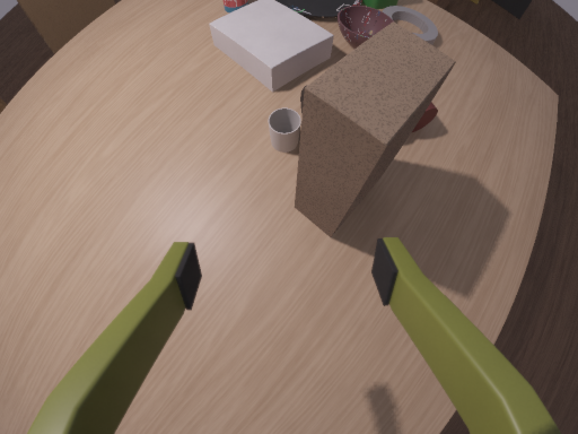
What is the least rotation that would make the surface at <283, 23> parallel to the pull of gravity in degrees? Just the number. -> 90
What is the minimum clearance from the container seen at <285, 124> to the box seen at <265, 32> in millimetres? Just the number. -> 69
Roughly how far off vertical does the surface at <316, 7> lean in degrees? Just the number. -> 90
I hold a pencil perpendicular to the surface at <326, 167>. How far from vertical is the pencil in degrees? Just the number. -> 90
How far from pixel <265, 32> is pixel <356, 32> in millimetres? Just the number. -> 178
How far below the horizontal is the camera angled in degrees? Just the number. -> 73
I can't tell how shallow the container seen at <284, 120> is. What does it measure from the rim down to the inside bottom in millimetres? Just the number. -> 44
